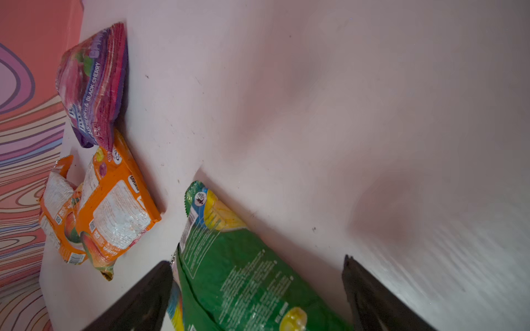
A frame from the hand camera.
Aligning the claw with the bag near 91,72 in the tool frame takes 17.1cm left and 8.1cm up.
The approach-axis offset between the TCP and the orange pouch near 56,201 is 17.5cm.
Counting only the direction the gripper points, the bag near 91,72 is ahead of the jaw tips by 15.7cm.
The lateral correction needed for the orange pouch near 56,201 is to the left.
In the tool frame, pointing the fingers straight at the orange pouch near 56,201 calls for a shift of 30.6cm left and 9.1cm down.
